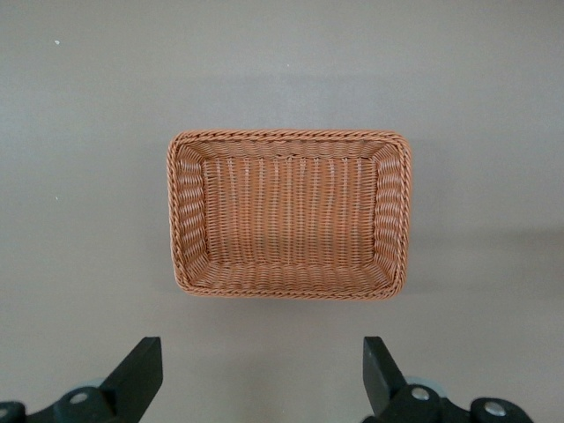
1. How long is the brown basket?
That's around 34.4 cm.
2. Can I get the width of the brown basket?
I'd say 24.5 cm.
